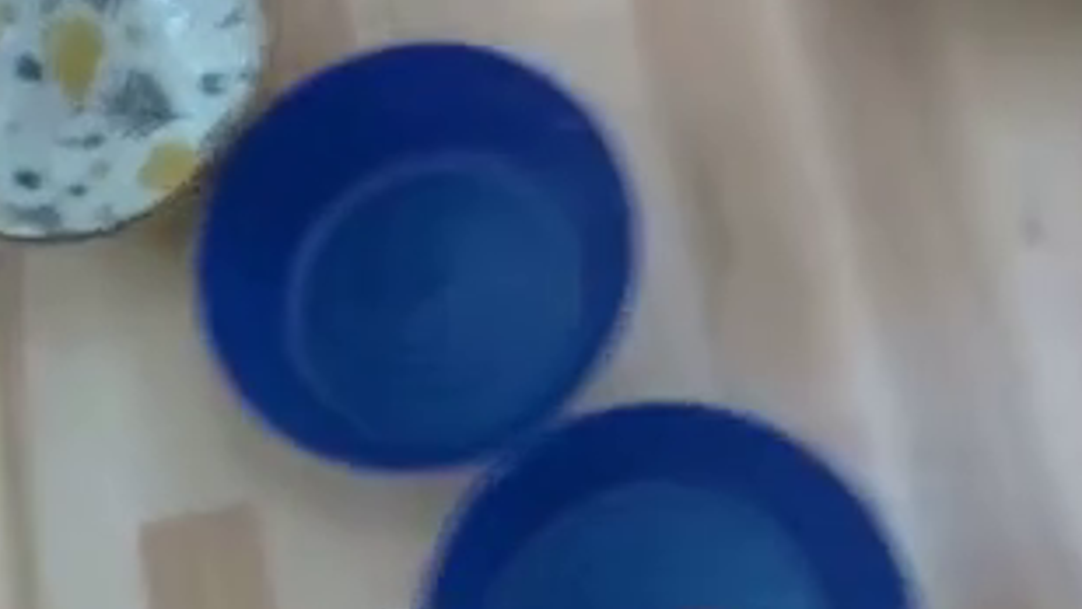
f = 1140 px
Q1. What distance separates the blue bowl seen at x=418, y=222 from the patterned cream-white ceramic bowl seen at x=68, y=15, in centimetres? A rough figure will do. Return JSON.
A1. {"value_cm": 13}

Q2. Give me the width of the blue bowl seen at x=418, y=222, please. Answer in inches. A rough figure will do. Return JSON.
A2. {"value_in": 5}

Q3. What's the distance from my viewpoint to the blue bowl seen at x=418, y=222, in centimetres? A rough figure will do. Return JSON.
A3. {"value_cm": 34}

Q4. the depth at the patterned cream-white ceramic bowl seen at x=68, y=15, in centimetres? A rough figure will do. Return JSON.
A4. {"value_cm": 36}

